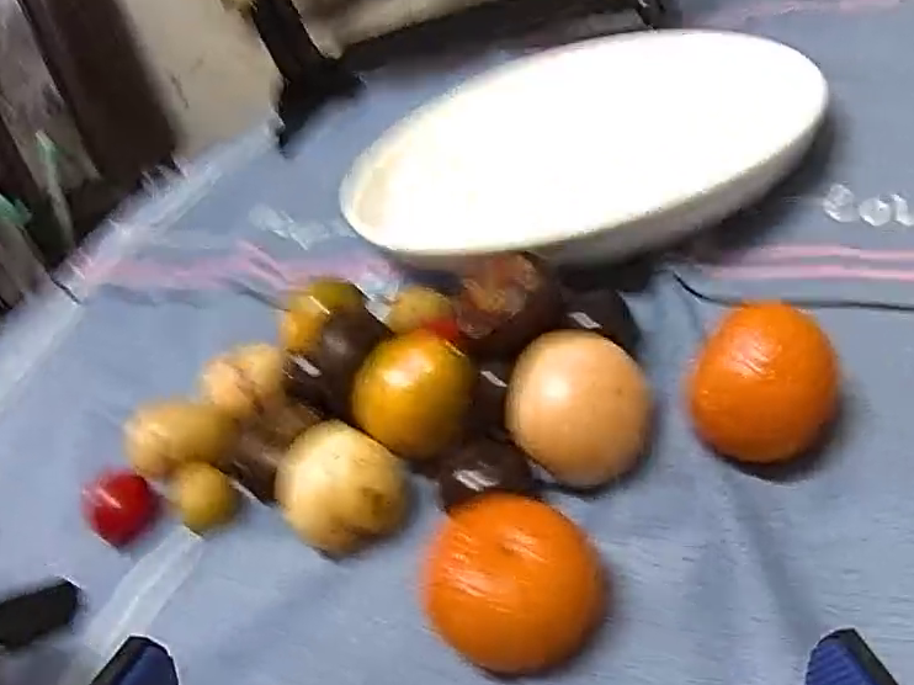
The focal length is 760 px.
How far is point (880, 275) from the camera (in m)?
0.253
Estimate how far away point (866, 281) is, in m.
0.254
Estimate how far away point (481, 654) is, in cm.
18.1
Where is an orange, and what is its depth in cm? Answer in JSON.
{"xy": [515, 595], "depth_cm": 17.7}
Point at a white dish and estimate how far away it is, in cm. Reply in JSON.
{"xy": [598, 150], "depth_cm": 39.8}
